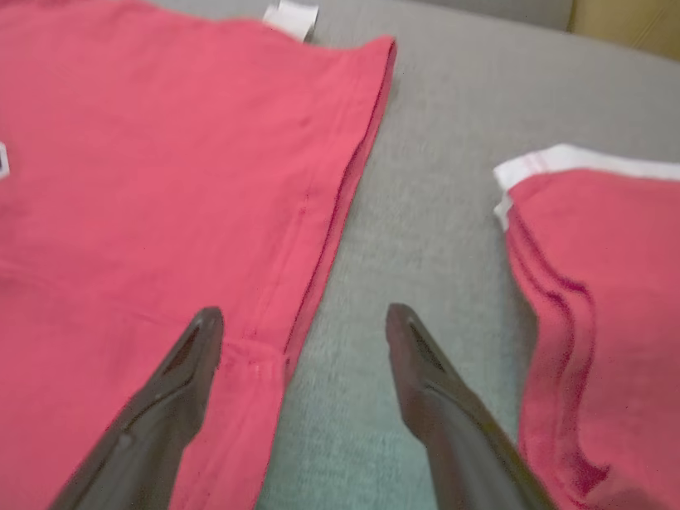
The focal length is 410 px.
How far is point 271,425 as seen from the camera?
132mm

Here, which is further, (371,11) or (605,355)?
(371,11)

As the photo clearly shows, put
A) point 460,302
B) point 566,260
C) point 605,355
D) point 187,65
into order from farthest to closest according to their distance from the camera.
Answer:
point 187,65 → point 460,302 → point 566,260 → point 605,355

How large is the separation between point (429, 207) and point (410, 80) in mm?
90

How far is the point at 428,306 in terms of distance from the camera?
167mm

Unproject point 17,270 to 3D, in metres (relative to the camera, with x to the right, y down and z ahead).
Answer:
(-0.127, 0.006, 0.147)

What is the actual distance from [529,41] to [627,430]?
26.3 centimetres

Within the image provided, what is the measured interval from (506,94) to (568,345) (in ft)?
0.55

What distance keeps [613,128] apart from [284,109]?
0.18 m

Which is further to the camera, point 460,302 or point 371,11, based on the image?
point 371,11

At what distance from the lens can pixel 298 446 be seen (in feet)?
0.44

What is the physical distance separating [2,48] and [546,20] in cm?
49.4

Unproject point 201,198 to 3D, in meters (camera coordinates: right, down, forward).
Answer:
(-0.060, -0.025, 0.175)

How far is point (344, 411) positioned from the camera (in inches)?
5.60

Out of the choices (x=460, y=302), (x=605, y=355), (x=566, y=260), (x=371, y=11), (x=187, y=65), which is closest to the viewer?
(x=605, y=355)

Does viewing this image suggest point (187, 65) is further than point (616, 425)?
Yes

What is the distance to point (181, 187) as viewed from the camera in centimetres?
17.6

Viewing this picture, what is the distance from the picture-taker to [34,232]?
0.16m

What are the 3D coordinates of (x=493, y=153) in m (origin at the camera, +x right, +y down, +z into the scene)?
(0.076, -0.050, 0.216)

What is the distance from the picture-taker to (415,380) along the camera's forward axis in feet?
0.28

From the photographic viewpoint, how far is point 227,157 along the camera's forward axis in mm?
188

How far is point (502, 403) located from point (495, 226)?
7.8 centimetres

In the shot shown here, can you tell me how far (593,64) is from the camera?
0.29 metres
